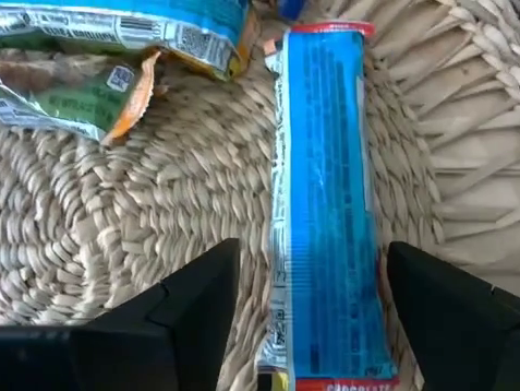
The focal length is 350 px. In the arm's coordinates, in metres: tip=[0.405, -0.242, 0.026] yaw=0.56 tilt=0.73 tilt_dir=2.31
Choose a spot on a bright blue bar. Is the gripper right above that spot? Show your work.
Bright blue bar: pixel (319, 194)
Going straight down, the gripper lands at: (321, 258)
Error right in the image ≈ 0.000 m
Error up in the image ≈ 0.017 m
Image right, in the arm's axes = (cos(yaw), sin(yaw)) = (cos(0.56), sin(0.56)) = (0.847, 0.531)
Image up, in the arm's axes = (-sin(yaw), cos(yaw)) = (-0.531, 0.847)
Move = error right × image right + error up × image up = 0.000 × (0.847, 0.531) + 0.017 × (-0.531, 0.847) = (-0.009, 0.014) m
New position = tip + move = (0.405, -0.242) + (-0.009, 0.014) = (0.396, -0.228) m
Distance to move = √((-0.009)² + 0.014²) = 0.017 m
Lined up (within 0.02 m)? 0.017 < 0.02, so yes
